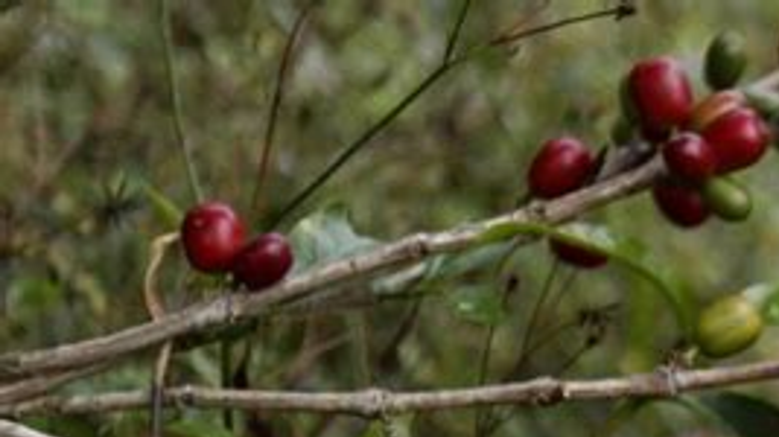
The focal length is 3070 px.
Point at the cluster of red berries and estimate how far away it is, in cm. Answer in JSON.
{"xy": [231, 246], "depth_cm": 62.4}
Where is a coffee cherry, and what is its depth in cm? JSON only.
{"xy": [660, 97], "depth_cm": 65.8}
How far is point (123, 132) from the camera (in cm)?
85.2
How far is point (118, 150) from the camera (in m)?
0.85
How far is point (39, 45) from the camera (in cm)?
83.0
